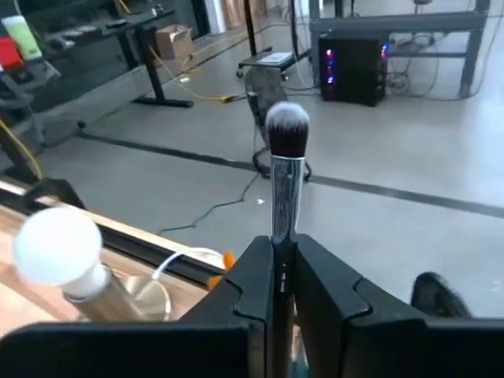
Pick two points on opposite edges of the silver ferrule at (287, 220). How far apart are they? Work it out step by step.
Physical size ≈ 3.8 cm
Edges: (287, 158), (287, 292)
Size in pixels = 292 - 158 = 134 px
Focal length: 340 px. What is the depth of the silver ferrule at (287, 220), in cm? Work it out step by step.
Distance = focal length × physical size / size in pixels = 340 × 3.8 / 134 = 9.6 cm
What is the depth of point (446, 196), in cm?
164.2
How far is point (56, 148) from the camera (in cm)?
275.0
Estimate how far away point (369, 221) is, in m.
1.595
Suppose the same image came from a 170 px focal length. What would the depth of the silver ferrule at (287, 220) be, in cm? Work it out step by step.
Distance = focal length × physical size / size in pixels = 170 × 3.8 / 134 = 4.8 cm
